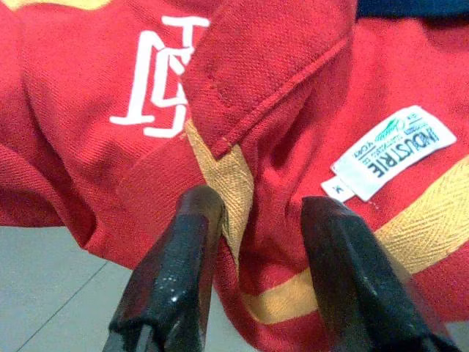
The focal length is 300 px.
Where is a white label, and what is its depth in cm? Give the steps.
Location: (388, 150)
Edge pixels: (343, 181), (437, 119)
Span in pixels = sqrt((437 - 343)^2 + (181 - 119)^2) = 113 px
True span: about 4.0 cm
Distance = focal length * true span / span in pixels = 300 * 4.0 / 113 = 10.6 cm
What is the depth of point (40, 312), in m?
0.774
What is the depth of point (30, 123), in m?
0.137
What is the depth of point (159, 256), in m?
0.064
